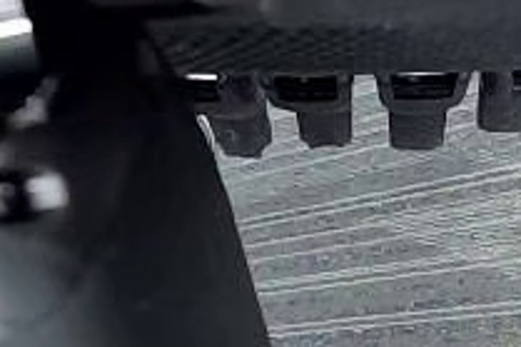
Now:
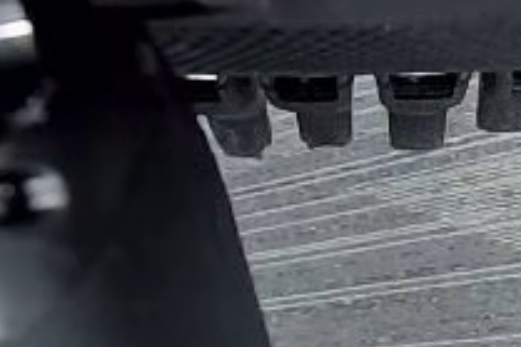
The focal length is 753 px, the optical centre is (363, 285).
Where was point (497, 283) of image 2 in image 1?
[505, 318]
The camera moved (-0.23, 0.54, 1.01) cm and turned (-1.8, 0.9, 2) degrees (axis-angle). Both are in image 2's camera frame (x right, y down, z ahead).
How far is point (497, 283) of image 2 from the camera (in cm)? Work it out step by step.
In image 1: (505, 318)
Lens distortion: small
Without the rotation = (505, 318) rotated by (1.8, -0.9, -2) degrees = (493, 290)
Shift in y = 290 − 283 = 7 px, too small to triangulate
Depth ≈ 68.1 cm
